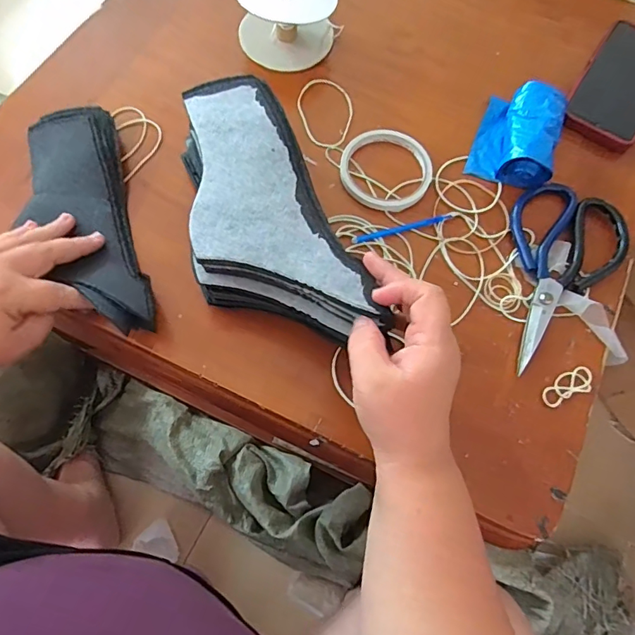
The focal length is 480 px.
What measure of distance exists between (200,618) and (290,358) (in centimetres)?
19.4

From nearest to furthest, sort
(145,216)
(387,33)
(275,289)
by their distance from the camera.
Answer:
1. (275,289)
2. (145,216)
3. (387,33)

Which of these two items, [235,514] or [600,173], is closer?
[600,173]

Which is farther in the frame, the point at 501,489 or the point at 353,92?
the point at 353,92

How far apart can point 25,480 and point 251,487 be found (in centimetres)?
26.6

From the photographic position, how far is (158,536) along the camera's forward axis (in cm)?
71.4

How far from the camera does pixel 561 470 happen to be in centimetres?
38.1

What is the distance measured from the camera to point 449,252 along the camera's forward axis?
441mm

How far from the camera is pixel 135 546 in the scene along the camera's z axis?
0.711m

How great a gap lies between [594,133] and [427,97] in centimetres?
17.5

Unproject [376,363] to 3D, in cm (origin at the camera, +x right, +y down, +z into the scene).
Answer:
(3.6, 2.8, 29.0)

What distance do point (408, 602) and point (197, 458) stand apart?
1.429ft

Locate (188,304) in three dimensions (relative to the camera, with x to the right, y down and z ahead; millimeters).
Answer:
(-112, -11, 413)

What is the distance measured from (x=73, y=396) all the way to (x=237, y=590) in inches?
15.29

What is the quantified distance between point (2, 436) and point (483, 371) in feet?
1.917

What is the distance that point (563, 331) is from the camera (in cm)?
42.1

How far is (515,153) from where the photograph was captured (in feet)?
1.465

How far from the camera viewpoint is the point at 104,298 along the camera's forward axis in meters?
0.367

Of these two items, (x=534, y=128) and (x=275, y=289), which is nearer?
(x=275, y=289)

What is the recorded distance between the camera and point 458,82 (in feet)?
1.689

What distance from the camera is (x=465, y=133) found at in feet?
1.609

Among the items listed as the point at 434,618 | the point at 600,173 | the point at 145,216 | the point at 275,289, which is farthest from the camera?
the point at 600,173

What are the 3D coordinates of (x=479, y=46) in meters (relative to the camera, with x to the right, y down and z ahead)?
(0.182, -0.305, 0.535)
